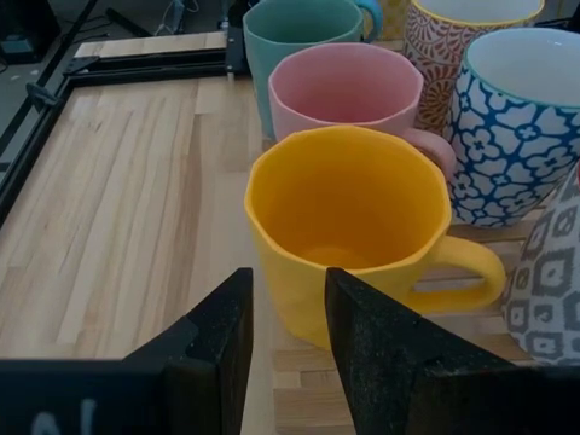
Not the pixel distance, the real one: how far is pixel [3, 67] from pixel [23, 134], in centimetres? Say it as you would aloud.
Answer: One hundred fifteen centimetres
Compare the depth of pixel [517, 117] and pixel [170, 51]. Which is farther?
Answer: Pixel [170, 51]
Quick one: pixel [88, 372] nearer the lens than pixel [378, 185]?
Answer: Yes
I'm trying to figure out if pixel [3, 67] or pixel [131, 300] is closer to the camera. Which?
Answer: Pixel [131, 300]
